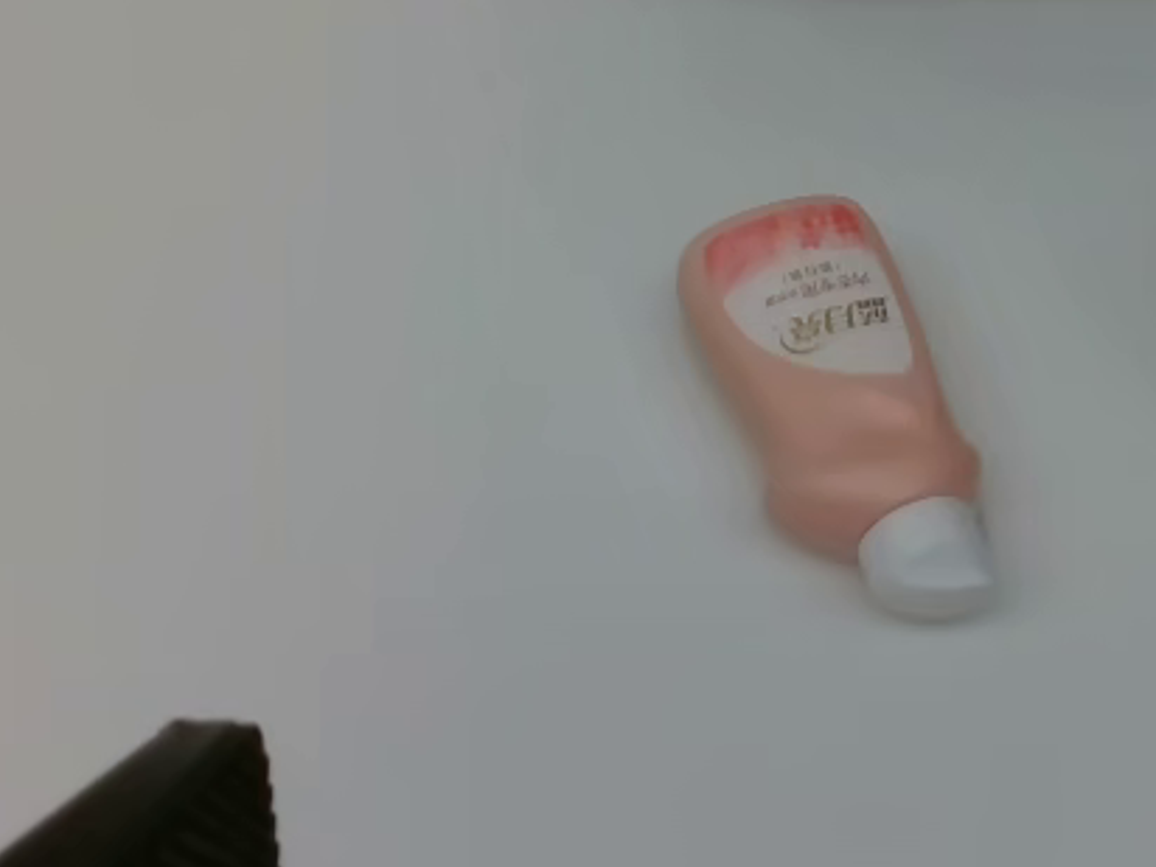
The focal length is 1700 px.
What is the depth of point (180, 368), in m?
0.435
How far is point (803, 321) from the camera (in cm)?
41.2
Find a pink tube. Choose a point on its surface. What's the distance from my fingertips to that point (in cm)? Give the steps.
Where the fingertips would meet: pixel (829, 767), depth ≈ 12.4 cm
Pink tube: pixel (831, 397), depth ≈ 40.0 cm
Forward = object depth - fingertip depth = 40.0 - 12.4 = 27.6 cm
Right of the fingertips ≈ 0.8 cm
Down from the fingertips ≈ -2.0 cm
Straight-line distance = sqrt(forward^2 + right^2 + down^2) = sqrt(27.6^2 + 0.8^2 + (-2.0)^2) = 27.7 cm
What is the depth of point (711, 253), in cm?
42.8
